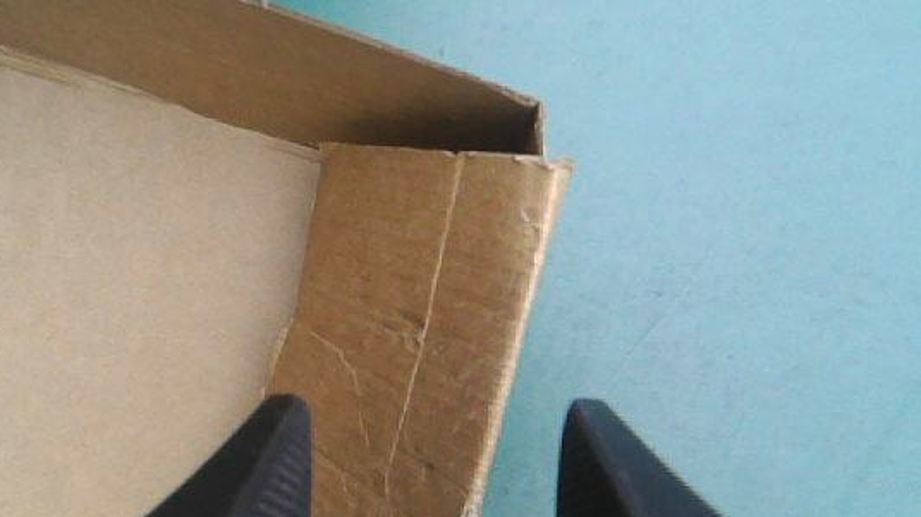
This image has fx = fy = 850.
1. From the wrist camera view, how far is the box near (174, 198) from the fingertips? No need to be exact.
Close to 19 cm.
